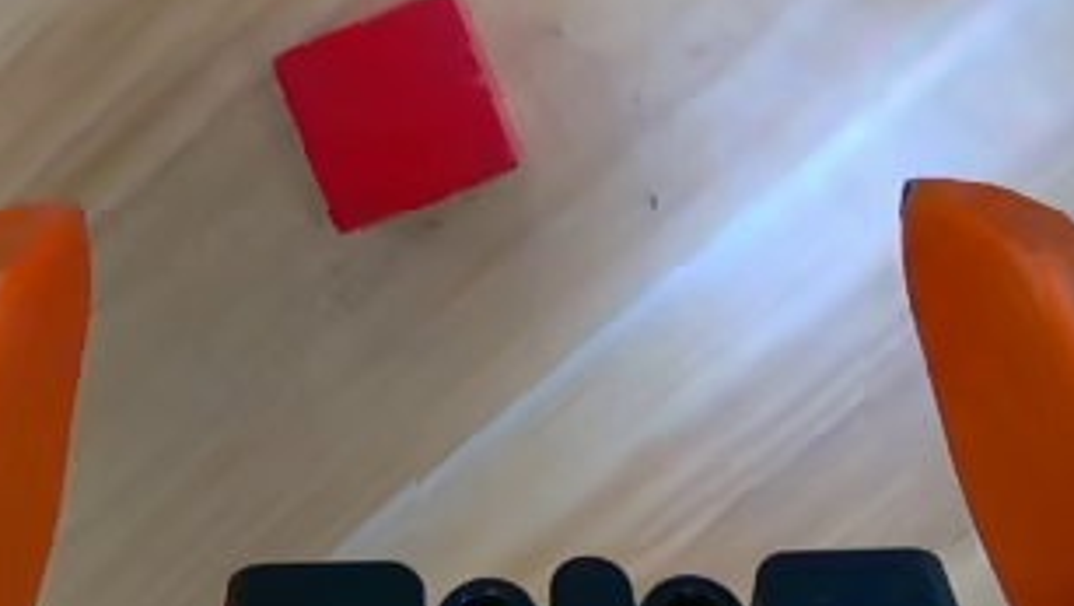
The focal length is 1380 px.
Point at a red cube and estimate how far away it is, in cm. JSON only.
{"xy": [397, 103], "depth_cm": 28.2}
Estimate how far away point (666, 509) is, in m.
0.321
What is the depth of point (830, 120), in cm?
31.2
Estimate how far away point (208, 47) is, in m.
0.325
